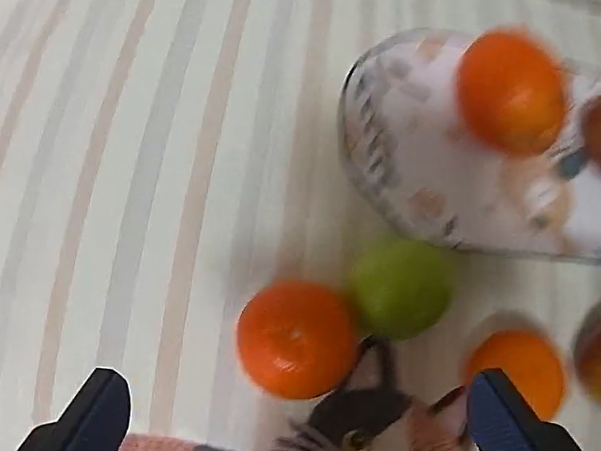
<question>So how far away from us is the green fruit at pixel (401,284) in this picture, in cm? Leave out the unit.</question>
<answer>24.2</answer>
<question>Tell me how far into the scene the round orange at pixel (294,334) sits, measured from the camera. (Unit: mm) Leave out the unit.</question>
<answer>234</answer>
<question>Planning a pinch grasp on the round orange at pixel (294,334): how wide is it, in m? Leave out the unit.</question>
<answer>0.061</answer>
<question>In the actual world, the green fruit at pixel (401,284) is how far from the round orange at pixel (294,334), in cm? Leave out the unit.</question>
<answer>5.9</answer>
